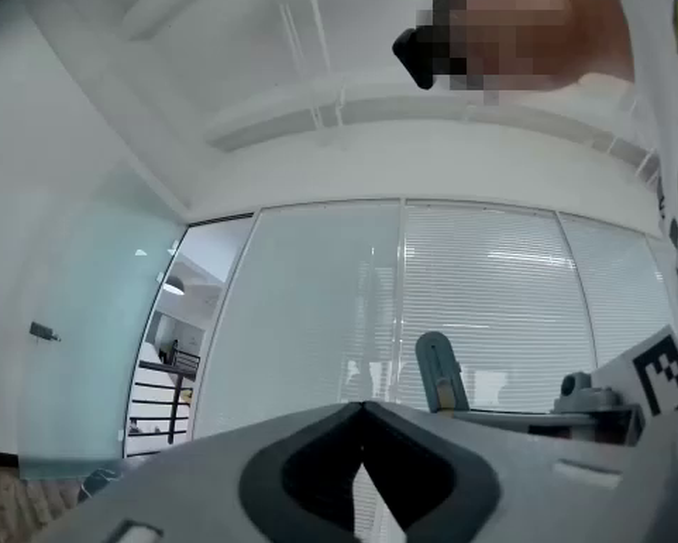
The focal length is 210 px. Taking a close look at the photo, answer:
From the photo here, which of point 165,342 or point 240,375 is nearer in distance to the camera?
point 240,375

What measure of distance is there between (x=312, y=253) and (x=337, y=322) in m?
0.50

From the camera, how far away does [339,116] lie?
1968 mm

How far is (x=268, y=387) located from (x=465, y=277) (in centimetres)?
121.7

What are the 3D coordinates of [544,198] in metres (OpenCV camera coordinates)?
(1.518, -0.620, 1.164)

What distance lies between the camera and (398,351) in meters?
0.93

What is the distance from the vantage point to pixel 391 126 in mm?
1960

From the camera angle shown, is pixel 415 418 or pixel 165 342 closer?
pixel 415 418

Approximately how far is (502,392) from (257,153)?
3.08 meters

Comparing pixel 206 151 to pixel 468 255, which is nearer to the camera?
pixel 468 255

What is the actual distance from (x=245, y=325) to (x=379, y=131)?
6.858 feet

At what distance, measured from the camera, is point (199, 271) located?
2.64 meters

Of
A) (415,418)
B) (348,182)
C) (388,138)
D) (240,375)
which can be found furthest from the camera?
(388,138)

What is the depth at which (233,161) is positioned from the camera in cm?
242.3

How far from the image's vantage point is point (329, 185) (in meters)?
1.65

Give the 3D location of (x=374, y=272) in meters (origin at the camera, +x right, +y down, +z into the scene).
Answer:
(0.198, 0.006, 1.185)

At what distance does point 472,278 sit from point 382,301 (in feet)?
1.70

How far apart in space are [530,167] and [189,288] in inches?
205.62

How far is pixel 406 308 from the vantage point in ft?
3.39

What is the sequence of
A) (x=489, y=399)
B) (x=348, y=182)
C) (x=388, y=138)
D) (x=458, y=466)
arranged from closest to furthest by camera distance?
(x=458, y=466) < (x=489, y=399) < (x=348, y=182) < (x=388, y=138)

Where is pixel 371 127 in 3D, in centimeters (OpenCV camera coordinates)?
(30.4, -150.7, 202.1)

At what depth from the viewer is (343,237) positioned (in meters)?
1.37

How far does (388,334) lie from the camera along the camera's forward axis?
987 mm
